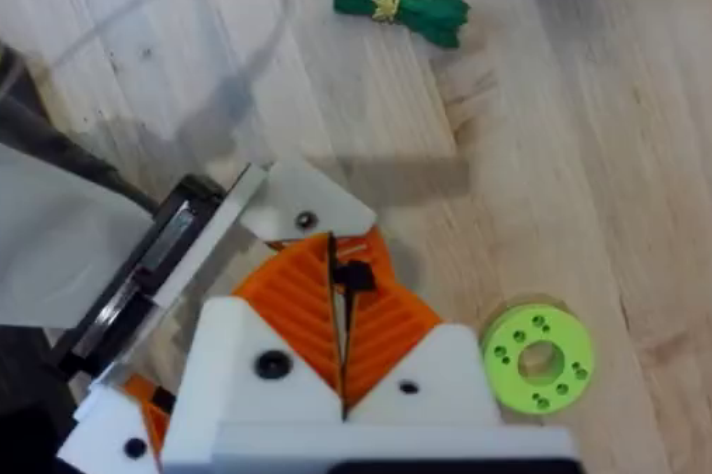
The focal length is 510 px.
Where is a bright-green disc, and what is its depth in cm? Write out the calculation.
Position in the image: (538, 390)
Opposite edges: (538, 305), (538, 414)
Apparent size = 414 - 305 = 109 px
Actual size ≈ 8.9 cm
Distance from the camera = focal length × actual size / apparent size = 510 × 8.9 / 109 = 41.6 cm
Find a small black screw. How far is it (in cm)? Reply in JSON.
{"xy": [273, 362], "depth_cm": 13.2}
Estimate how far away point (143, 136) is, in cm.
39.3
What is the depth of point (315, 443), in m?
0.11
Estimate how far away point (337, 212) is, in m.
0.23
